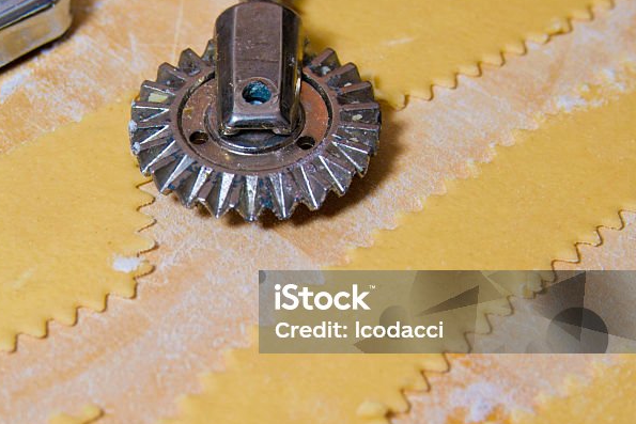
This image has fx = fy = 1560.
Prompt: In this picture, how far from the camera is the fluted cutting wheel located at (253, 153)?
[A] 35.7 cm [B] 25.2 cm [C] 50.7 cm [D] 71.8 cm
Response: [B] 25.2 cm

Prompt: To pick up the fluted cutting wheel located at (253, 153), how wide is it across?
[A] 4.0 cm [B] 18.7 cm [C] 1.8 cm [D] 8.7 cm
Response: [A] 4.0 cm

